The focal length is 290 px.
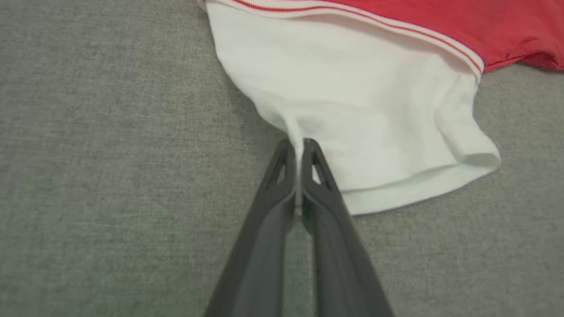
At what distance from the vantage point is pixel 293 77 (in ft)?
0.447

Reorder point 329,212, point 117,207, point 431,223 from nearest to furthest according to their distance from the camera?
point 329,212, point 117,207, point 431,223

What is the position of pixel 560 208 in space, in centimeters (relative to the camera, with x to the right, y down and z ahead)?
(14.2, 2.6, 14.1)

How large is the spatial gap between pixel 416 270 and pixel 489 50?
0.150 metres

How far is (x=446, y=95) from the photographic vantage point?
0.144 metres

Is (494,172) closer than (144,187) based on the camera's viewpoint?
No

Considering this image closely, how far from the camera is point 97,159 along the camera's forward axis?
0.337ft

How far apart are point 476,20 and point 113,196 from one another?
20.7 cm

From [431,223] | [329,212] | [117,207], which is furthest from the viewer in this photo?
[431,223]

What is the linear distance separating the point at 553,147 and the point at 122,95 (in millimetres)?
227

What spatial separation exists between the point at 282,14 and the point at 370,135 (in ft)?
0.258

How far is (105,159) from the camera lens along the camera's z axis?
0.103 m

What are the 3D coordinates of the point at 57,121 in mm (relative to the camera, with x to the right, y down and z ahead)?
(-83, -14, 105)

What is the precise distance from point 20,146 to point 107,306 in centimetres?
6.3

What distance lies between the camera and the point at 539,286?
122mm

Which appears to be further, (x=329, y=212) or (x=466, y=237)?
(x=466, y=237)

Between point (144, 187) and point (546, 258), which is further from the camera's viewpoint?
point (546, 258)

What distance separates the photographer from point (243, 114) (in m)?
0.122

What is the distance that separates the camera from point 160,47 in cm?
12.8

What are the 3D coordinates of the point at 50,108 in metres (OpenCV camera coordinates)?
(-0.088, -0.019, 0.106)

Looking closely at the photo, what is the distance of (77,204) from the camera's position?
0.096 m

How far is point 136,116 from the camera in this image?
0.368ft
